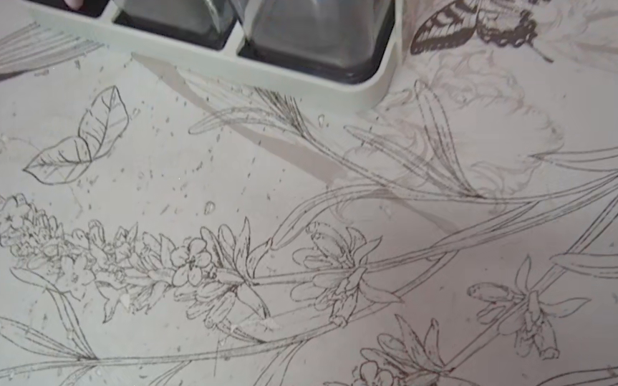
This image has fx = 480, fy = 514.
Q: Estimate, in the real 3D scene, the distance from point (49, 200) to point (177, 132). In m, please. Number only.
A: 0.077
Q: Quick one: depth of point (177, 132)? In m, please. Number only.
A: 0.258
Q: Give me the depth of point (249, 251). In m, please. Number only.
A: 0.230
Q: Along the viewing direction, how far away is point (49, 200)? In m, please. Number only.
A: 0.257
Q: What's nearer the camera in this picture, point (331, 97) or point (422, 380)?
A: point (422, 380)
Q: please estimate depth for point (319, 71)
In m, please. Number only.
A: 0.235
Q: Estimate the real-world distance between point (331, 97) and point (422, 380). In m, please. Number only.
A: 0.127
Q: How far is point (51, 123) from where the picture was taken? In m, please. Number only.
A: 0.274
